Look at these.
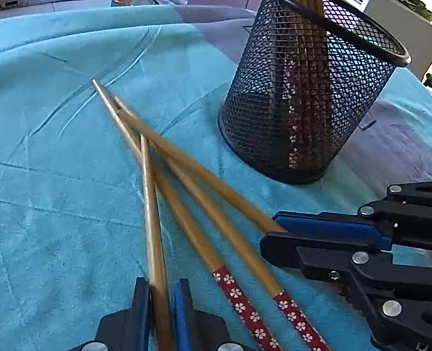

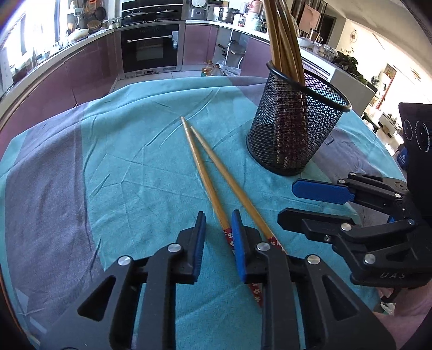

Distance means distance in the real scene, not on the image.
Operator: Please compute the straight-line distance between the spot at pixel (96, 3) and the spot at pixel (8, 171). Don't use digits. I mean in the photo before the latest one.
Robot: two hundred thirty-four centimetres
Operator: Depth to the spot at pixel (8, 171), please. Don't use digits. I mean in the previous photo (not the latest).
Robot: thirteen centimetres
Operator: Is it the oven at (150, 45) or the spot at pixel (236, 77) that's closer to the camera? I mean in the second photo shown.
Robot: the spot at pixel (236, 77)
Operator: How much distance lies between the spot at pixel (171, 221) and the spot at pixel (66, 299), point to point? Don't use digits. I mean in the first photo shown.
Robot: six centimetres
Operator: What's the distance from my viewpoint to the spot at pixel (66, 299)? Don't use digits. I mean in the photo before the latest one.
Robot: eleven centimetres
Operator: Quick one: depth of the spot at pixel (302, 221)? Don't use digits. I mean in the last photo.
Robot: ten centimetres
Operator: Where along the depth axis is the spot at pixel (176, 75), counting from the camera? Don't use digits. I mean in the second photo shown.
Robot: one hundred ninety-two centimetres
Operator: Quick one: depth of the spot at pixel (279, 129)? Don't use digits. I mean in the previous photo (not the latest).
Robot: sixteen centimetres
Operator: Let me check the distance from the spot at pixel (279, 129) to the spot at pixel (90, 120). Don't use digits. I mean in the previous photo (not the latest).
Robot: ten centimetres
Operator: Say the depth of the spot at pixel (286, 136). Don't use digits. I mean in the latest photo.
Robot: thirteen centimetres
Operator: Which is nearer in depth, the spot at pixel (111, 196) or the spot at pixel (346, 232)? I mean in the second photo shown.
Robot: the spot at pixel (346, 232)
